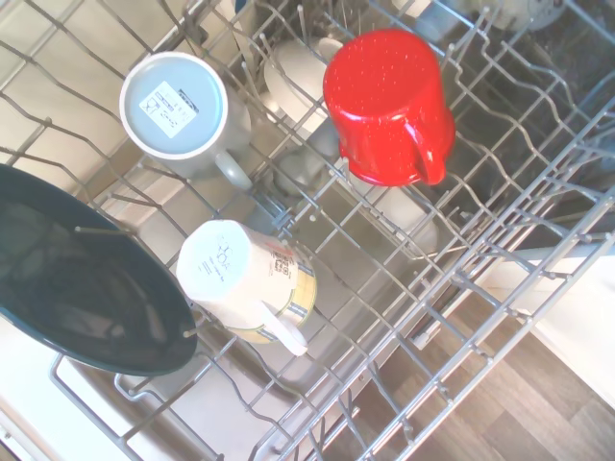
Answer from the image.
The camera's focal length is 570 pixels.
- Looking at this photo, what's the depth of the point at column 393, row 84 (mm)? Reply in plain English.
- About 379 mm from the camera.
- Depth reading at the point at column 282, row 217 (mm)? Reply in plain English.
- Somewhere near 467 mm.
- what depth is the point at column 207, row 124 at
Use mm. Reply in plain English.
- Roughly 403 mm from the viewpoint.
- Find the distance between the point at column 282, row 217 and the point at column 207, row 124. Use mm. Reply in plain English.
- Approximately 103 mm.
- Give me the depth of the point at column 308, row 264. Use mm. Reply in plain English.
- It's about 432 mm away.
